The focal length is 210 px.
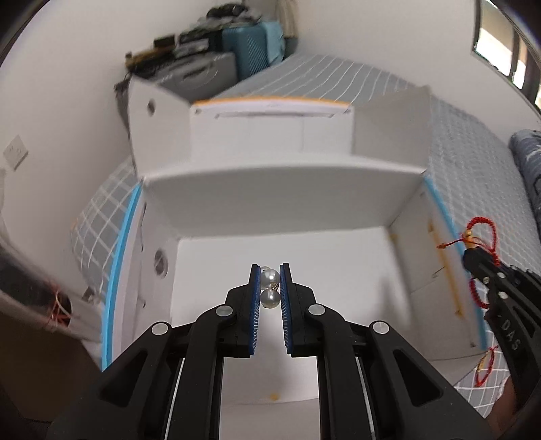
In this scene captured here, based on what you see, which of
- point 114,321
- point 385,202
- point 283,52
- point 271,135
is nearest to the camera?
point 114,321

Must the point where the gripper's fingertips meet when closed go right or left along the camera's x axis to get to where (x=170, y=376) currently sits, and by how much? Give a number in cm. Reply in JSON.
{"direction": "left", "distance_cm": 3.2}

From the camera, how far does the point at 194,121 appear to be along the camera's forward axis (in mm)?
365

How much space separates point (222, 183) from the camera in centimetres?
20.3

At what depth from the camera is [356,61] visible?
0.807 m

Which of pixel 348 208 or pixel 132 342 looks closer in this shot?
pixel 132 342

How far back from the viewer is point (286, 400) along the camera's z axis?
0.171 metres

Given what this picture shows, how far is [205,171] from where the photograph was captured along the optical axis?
190 millimetres

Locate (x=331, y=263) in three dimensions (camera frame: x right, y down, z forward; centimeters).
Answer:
(8.4, 5.5, 26.6)

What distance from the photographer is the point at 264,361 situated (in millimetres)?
198

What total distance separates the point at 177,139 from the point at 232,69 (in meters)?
0.621

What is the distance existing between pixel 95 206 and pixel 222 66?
26.41 inches

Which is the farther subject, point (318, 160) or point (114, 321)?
point (318, 160)

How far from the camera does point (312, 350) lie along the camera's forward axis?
0.063 m

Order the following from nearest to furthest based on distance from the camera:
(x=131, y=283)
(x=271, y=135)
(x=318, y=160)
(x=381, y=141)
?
(x=131, y=283)
(x=318, y=160)
(x=381, y=141)
(x=271, y=135)

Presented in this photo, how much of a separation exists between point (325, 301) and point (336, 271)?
0.044m

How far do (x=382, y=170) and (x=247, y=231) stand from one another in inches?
7.34

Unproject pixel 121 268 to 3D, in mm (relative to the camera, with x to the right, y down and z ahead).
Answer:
(-123, 38, 139)

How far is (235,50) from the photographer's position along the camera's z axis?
0.644 m

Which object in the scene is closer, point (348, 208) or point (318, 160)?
point (318, 160)

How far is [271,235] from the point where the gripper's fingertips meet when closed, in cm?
16.0

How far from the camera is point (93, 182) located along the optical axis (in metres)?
0.604

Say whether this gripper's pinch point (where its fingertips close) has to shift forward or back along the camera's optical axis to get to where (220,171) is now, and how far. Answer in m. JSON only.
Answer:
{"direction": "forward", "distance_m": 0.060}

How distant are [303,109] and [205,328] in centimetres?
41.9

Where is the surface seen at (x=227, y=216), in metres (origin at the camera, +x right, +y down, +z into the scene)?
(-0.050, -0.007, 0.249)

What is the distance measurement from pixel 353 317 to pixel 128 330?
24.5cm

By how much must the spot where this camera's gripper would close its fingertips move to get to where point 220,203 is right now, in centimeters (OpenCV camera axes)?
(-5.4, -5.6, 9.8)
